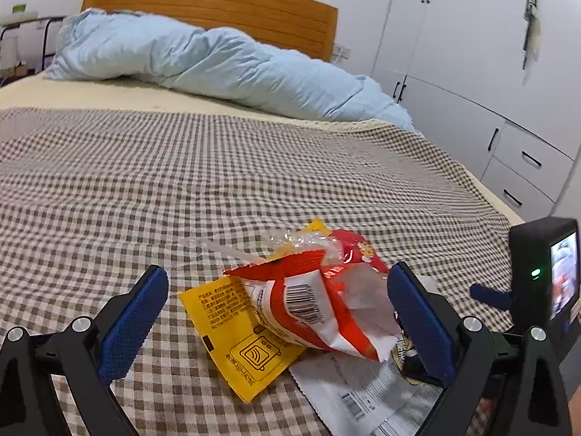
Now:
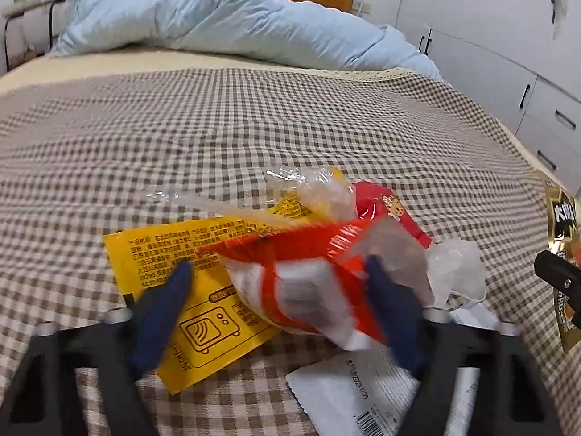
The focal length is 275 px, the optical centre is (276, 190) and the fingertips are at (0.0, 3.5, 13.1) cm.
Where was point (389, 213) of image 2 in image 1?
[362, 257]
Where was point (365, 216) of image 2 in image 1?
[344, 259]
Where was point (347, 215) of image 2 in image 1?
[331, 259]
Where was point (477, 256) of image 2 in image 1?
[436, 288]
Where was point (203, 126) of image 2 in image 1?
[206, 175]
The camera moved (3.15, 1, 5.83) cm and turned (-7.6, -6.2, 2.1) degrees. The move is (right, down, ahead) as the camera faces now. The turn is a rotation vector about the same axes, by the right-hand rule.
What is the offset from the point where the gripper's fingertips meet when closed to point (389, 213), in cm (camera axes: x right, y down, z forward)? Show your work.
Match in image 1: (362, 257)
Lens distortion: small
With the camera's turn undone = (362, 257) rotated by (7.6, 6.2, -2.1) degrees = (395, 217)
Shift in x = 395 − 389 = 6 px, too small to triangulate
Estimated depth ≈ 21.4 cm
Right of the camera ≈ 9.4 cm
Down from the camera ≈ 2.0 cm
From the fingertips = (right, down, depth) − fingertips = (9.4, 2.0, 21.4) − (0.0, 3.5, 13.1) = (9.4, -1.5, 8.3) cm
Between the fingers? no
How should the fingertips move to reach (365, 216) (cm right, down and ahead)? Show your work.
Match in image 1: (344, 259)
Lens distortion: too large to triangulate
Estimated depth ≈ 20.7 cm
Right of the camera ≈ 7.0 cm
Down from the camera ≈ 2.0 cm
From the fingertips = (right, down, depth) − fingertips = (7.0, 2.0, 20.7) − (0.0, 3.5, 13.1) = (7.0, -1.5, 7.6) cm
Between the fingers? no
